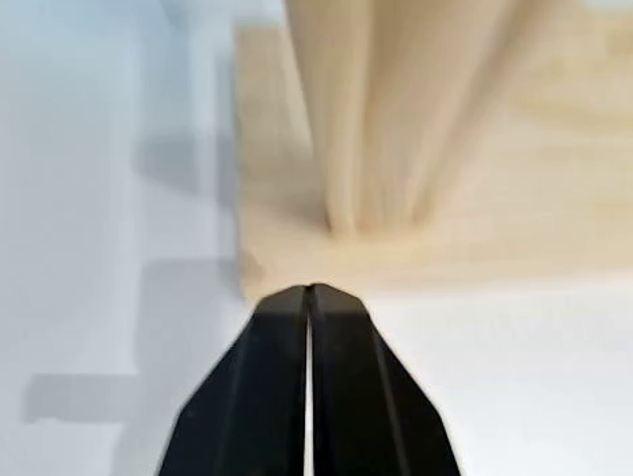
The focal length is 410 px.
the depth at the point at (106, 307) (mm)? Around 149 mm.
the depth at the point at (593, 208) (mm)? Around 163 mm.
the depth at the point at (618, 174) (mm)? Around 170 mm.
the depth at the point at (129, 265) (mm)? Around 158 mm.
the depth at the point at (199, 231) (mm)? Around 167 mm.
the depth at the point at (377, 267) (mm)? Around 154 mm.
